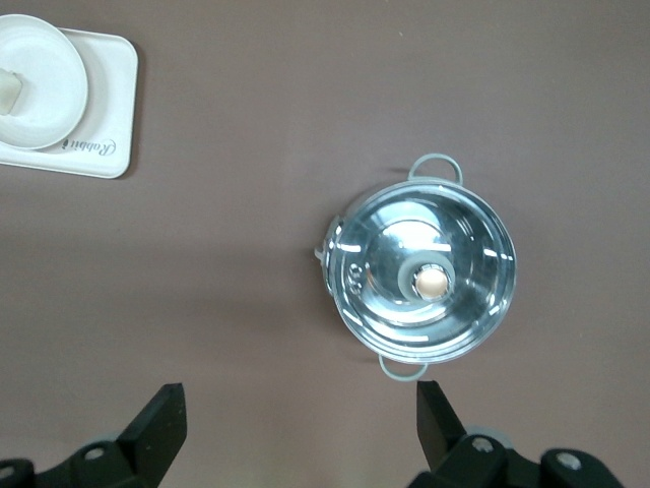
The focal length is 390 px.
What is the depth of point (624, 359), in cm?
64.5
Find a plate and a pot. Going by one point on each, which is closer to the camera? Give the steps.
Plate: pixel (37, 51), depth ≈ 61.2 cm
Pot: pixel (418, 261), depth ≈ 47.3 cm
Depths: 47.3 < 61.2
Answer: pot
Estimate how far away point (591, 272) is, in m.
0.63
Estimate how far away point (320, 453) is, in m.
0.68
